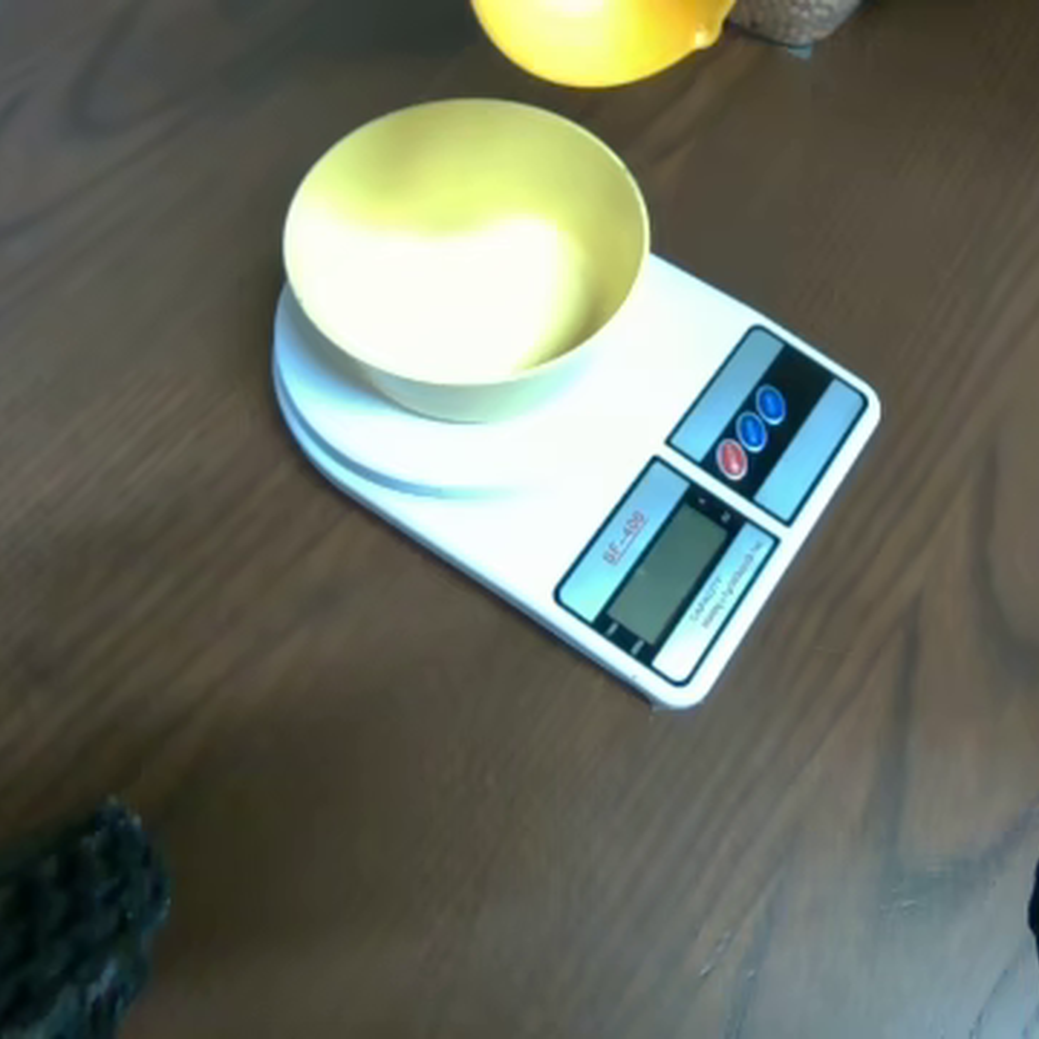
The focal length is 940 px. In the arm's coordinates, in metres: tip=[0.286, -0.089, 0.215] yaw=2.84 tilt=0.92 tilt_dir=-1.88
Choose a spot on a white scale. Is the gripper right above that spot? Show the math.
White scale: at (624, 506)
Spot straight below the gripper: (596, 943)
Error right in the image: about 0.008 m
Error up in the image: about 0.143 m
Image right, in the arm's axes = (cos(yaw), sin(yaw)) = (cos(2.84), sin(2.84)) = (-0.955, 0.297)
Image up, in the arm's axes = (-sin(yaw), cos(yaw)) = (-0.297, -0.955)
Move = error right * image right + error up * image up = 0.008 * (-0.955, 0.297) + 0.143 * (-0.297, -0.955) = (-0.050, -0.134) m
Goal = tip + move = (0.286, -0.089) + (-0.050, -0.134) = (0.236, -0.223) m
Length of the move = sqrt((-0.050)^2 + (-0.134)^2) = 0.143 m
Lined up (within 0.02 m)? 0.143 >= 0.02, so no
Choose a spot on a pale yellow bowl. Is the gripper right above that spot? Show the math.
Pale yellow bowl: at (466, 232)
Spot straight below the gripper: (596, 943)
Error right in the image: about -0.053 m
Error up in the image: about 0.245 m
Image right, in the arm's axes = (cos(yaw), sin(yaw)) = (cos(2.84), sin(2.84)) = (-0.955, 0.297)
Image up, in the arm's axes = (-sin(yaw), cos(yaw)) = (-0.297, -0.955)
Move = error right * image right + error up * image up = -0.053 * (-0.955, 0.297) + 0.245 * (-0.297, -0.955) = (-0.022, -0.250) m
Goal = tip + move = (0.286, -0.089) + (-0.022, -0.250) = (0.264, -0.339) m
Length of the move = sqrt((-0.022)^2 + (-0.250)^2) = 0.251 m
Lined up (within 0.02 m)? 0.251 >= 0.02, so no
